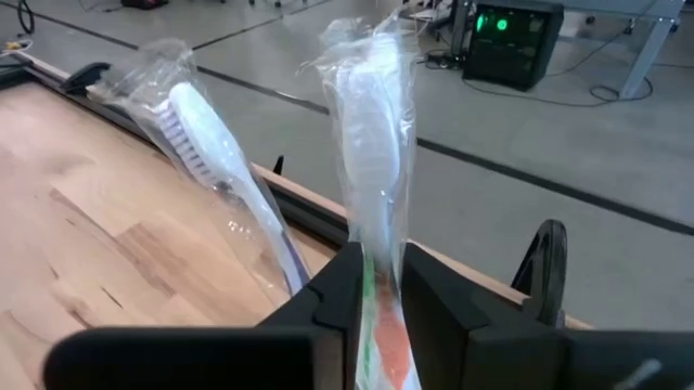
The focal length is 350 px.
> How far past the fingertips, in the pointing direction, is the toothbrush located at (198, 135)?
Close to 0.9 cm.
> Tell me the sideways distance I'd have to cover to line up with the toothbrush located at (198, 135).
5.5 cm to the left, approximately.
